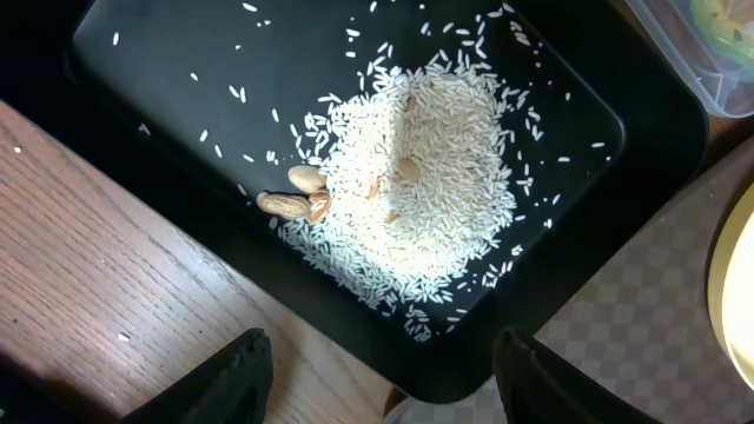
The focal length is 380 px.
fingertip advance needed to reach the black tray at x=634, y=111 - 4.9 inches
the black tray at x=634, y=111 left/right of gripper - right
fingers-to-black tray at x=634, y=111 vertical offset, gripper frame - up: 1.3 inches
